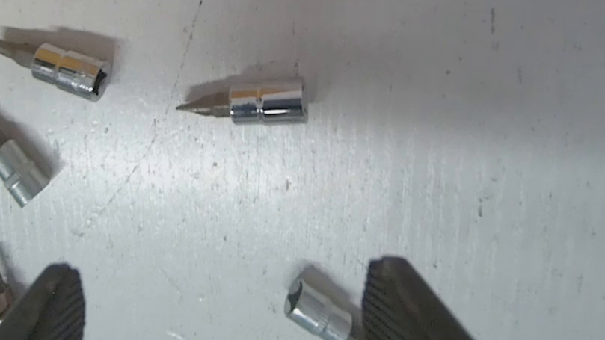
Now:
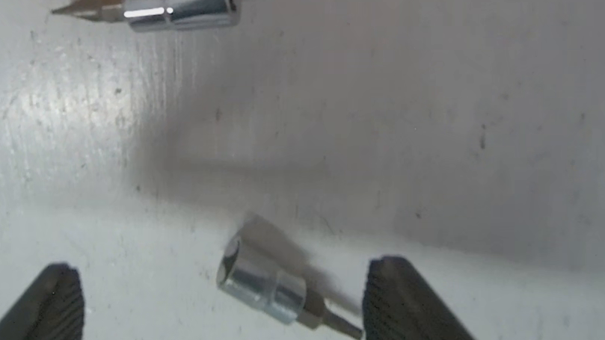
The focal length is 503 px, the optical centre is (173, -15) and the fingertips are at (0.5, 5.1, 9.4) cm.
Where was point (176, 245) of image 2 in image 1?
[251, 284]
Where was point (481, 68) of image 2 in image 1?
[477, 158]
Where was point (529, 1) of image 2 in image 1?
[508, 113]
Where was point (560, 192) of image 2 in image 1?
[538, 251]
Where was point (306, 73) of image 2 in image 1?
[353, 157]
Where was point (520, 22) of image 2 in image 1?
[502, 127]
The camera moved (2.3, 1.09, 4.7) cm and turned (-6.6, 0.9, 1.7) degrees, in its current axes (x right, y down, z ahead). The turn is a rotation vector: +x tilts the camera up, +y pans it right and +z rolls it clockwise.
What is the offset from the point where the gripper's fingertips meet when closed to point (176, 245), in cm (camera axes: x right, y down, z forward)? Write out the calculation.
In image 1: (251, 284)
Lens distortion: small
Corrected for the turn = (251, 284) rotated by (6.6, -0.9, -1.7) degrees = (246, 208)
Shift in x = 246 - 176 = 70 px
Pixels from centre = 246 - 173 = 73 px
Depth = (focal length * move right - pixels from centre * move ahead) / shift = (503 * 2.3 - 73 * 4.7) / 70 = (1156.9 - 343.1) / 70 = 813.8 / 70 = 11.6 cm
Right of the camera ≈ 0.1 cm
Down from the camera ≈ 5.6 cm
Offset = (right, down, depth) - fingertips = (0.1, 5.6, 11.6) - (0.5, 5.1, 9.4) = (-0.4, 0.5, 2.2) cm
Between the fingers? no
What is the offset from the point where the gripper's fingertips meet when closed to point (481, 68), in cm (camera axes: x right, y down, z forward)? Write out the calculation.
In image 1: (477, 158)
Lens distortion: small
Corrected for the turn = (477, 158) rotated by (6.6, -0.9, -1.7) degrees = (461, 86)
Shift in x = 461 - 481 = -20 px
Pixels from centre = 461 - 173 = 288 px
Depth = (focal length * move right - pixels from centre * move ahead) / shift = (503 * 2.3 - 288 * 4.7) / (-20) = (1156.9 - 1353.6) / (-20) = -196.7 / (-20) = 9.8 cm
Right of the camera = (x - centre x) * depth / focal length = (481 - 173) * 9.8 / 503 = 6.0 cm
Down from the camera = (y - centre y) * depth / focal length = (68 - (-15)) * 9.8 / 503 = 1.6 cm
Offset = (right, down, depth) - fingertips = (6.0, 1.6, 9.8) - (0.5, 5.1, 9.4) = (5.5, -3.5, 0.4) cm
Between the fingers? no
